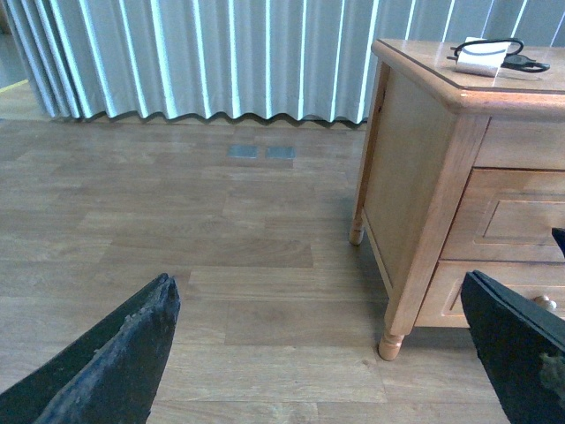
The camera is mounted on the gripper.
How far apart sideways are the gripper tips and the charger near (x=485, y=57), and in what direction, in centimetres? 23.6 centimetres right, approximately.
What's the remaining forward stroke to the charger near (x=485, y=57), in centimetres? 38.2 centimetres from the fingertips.
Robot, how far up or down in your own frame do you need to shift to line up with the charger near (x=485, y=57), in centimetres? Just 2.2 centimetres up.
